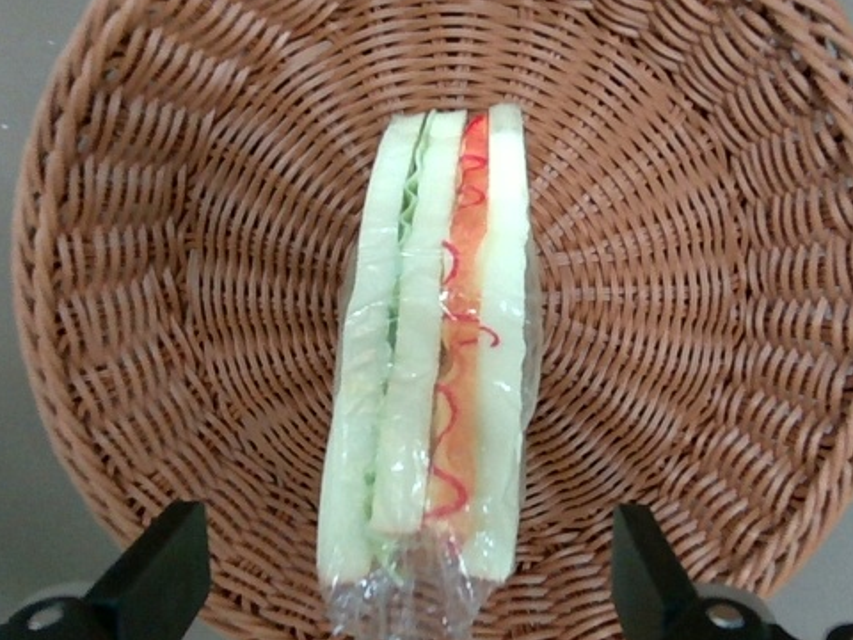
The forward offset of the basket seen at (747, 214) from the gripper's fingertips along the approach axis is ten centimetres.
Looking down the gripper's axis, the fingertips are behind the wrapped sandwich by two centimetres.
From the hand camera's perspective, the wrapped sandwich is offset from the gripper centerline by three centimetres up.
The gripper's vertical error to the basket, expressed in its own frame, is seven centimetres up.
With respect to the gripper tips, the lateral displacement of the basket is twelve centimetres right.
